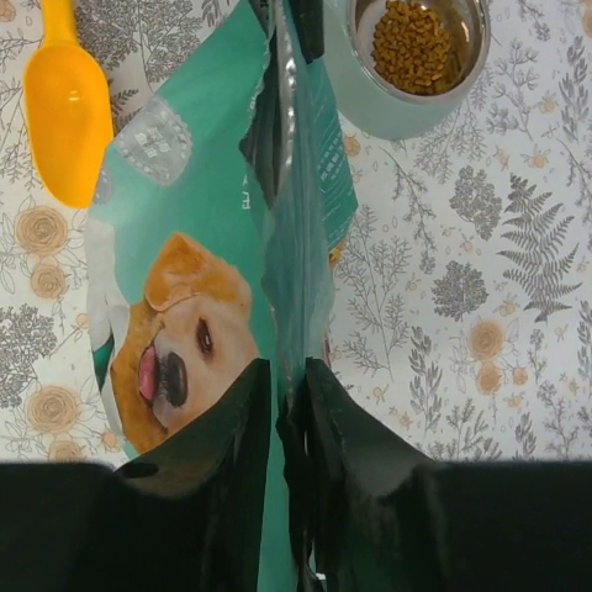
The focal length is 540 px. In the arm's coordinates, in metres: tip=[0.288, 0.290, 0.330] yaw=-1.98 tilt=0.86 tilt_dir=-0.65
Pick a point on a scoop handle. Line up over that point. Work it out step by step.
Scoop handle: pixel (54, 25)
Where the gripper would land: (191, 308)
Offset right in the picture: about -0.101 m
Offset up in the picture: about 0.213 m
Picture right, in the arm's axes = (cos(yaw), sin(yaw)) = (cos(-1.98), sin(-1.98)) = (-0.398, -0.917)
Picture up, in the arm's axes = (-sin(yaw), cos(yaw)) = (0.917, -0.398)
Move = offset right * picture right + offset up * picture up = -0.101 * (-0.398, -0.917) + 0.213 * (0.917, -0.398) = (0.236, 0.008) m
New position = tip + move = (0.288, 0.290) + (0.236, 0.008) = (0.524, 0.298) m
Distance to move = sqrt(0.236^2 + 0.008^2) = 0.236 m
Lined up to begin with (within 0.02 m)? 0.236 >= 0.02, so no
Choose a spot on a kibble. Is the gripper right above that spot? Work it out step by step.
Kibble: pixel (413, 49)
Where the gripper would land: (191, 308)
Offset right in the picture: about 0.200 m
Offset up in the picture: about 0.232 m
Picture right, in the arm's axes = (cos(yaw), sin(yaw)) = (cos(-1.98), sin(-1.98)) = (-0.398, -0.917)
Picture up, in the arm's axes = (-sin(yaw), cos(yaw)) = (0.917, -0.398)
Move = offset right * picture right + offset up * picture up = 0.200 * (-0.398, -0.917) + 0.232 * (0.917, -0.398) = (0.133, -0.276) m
New position = tip + move = (0.288, 0.290) + (0.133, -0.276) = (0.421, 0.014) m
Distance to move = sqrt(0.133^2 + (-0.276)^2) = 0.306 m
Lined up (within 0.02 m)? 0.306 >= 0.02, so no
